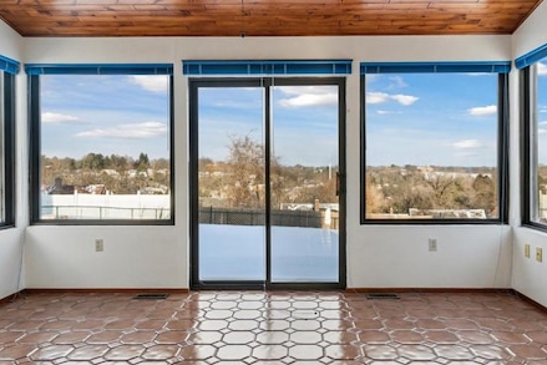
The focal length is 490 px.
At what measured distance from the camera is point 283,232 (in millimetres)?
4710

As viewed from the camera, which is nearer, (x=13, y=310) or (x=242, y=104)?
(x=13, y=310)

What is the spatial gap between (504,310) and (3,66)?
185 inches

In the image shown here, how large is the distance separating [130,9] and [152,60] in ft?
1.82

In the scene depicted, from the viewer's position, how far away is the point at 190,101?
15.4 ft

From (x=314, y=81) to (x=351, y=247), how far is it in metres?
1.61

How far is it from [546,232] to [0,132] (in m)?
4.75

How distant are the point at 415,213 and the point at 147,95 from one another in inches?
111

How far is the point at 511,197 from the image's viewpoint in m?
4.63

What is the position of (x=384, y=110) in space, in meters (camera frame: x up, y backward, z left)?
(0.69, -4.76, -1.06)

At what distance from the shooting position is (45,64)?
179 inches

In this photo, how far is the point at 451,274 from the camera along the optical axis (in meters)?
4.63

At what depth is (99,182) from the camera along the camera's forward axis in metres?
4.69

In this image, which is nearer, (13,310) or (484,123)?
(13,310)

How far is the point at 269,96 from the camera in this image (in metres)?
4.71

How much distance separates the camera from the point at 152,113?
4.71m

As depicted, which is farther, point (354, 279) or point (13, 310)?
point (354, 279)

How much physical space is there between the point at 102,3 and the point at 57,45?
82 cm

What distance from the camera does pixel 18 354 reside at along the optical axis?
297 cm

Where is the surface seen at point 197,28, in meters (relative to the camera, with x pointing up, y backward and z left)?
(1.40, -4.48, 0.69)

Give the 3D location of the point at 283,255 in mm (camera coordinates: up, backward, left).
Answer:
(-711, -4704, -93)
